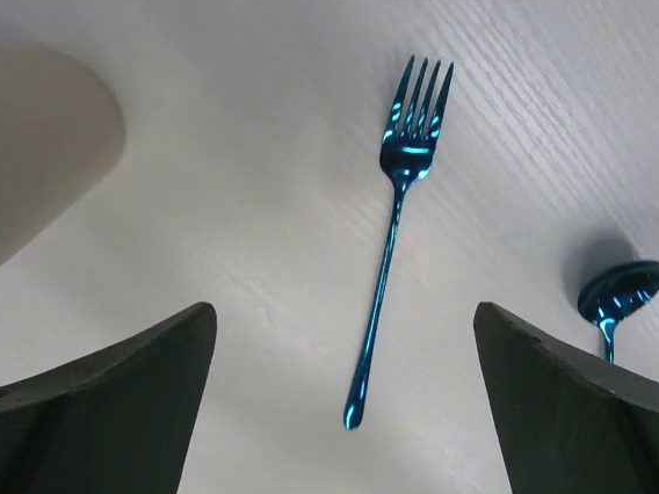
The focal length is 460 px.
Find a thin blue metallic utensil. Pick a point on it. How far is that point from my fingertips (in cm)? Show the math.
Where the fingertips would meet: pixel (343, 311), depth: about 14.9 cm
Thin blue metallic utensil: pixel (622, 289), depth: about 21.0 cm
Ahead = object depth - fingertip depth = 21.0 - 14.9 = 6.1 cm
Right of the fingertips: about 12.9 cm
Down from the fingertips: about -0.2 cm
Total distance = sqrt(ahead^2 + right^2 + down^2) = sqrt(6.1^2 + 12.9^2 + (-0.2)^2) = 14.3 cm
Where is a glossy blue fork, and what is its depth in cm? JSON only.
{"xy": [410, 138], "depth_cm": 20.2}
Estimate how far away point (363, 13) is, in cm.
18.3
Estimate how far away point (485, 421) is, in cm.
27.5
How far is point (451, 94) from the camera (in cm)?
19.6
